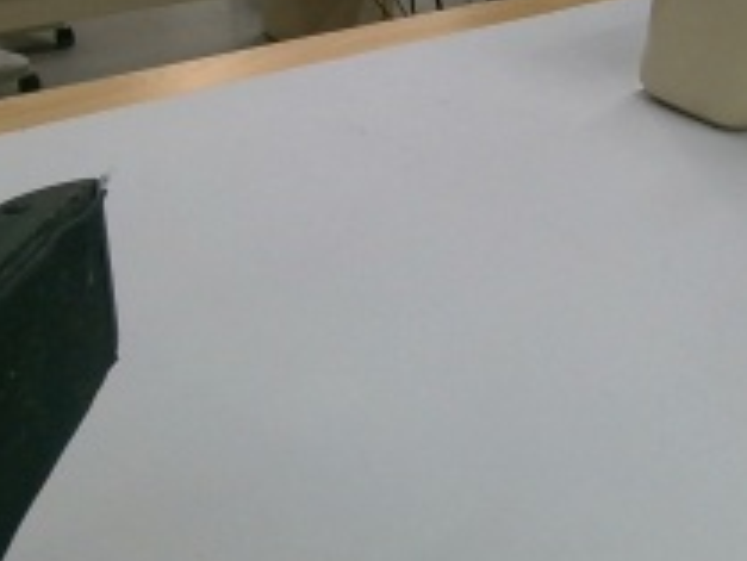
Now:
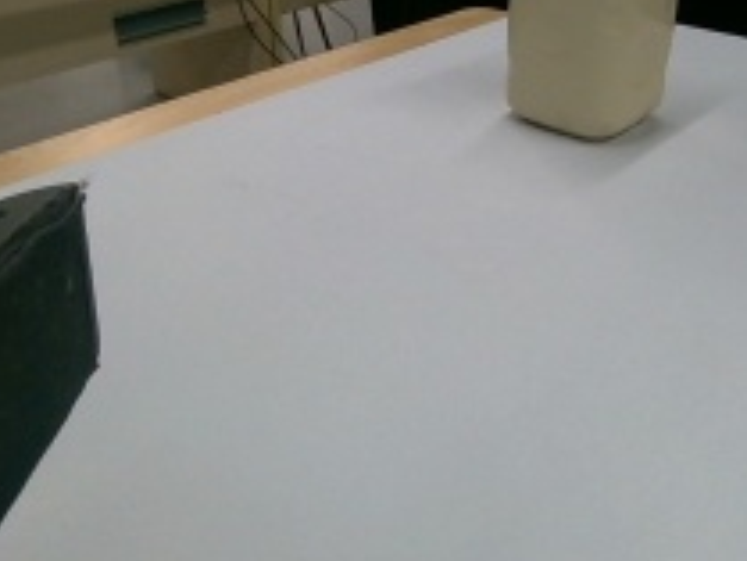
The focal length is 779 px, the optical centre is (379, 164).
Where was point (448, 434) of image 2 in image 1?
[556, 410]
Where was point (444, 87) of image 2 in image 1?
[570, 57]
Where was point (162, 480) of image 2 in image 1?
[265, 411]
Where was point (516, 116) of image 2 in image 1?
[647, 94]
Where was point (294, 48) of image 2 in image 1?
[405, 4]
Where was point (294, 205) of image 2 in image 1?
[410, 158]
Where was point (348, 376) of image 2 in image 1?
[455, 337]
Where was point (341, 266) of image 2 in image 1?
[454, 225]
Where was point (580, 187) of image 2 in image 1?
[711, 177]
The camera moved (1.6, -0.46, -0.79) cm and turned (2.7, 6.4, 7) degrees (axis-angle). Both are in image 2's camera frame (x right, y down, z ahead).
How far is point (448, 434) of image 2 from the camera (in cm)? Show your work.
Same point in image 1: (556, 410)
Lens distortion: small
Corrected for the turn = (556, 410) rotated by (-2.7, -6.4, -7) degrees = (499, 427)
Shift in x = 499 - 448 = 51 px
Pixels from centre = 499 - 379 = 120 px
Depth = (focal length * move right - pixels from centre * move ahead) / shift = (779 * 1.6 - 120 * (-0.79)) / 51 = (1246.4 - (-94.8)) / 51 = 1341.2 / 51 = 26.3 cm
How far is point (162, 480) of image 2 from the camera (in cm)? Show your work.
Same point in image 1: (265, 411)
Lens distortion: small
Corrected for the turn = (265, 411) rotated by (-2.7, -6.4, -7) degrees = (207, 476)
Shift in x = 207 - 162 = 45 px
Pixels from centre = 207 - 379 = -172 px
Depth = (focal length * move right - pixels from centre * move ahead) / shift = (779 * 1.6 - (-172) * (-0.79)) / 45 = (1246.4 - 135.88) / 45 = 1110.52 / 45 = 24.7 cm
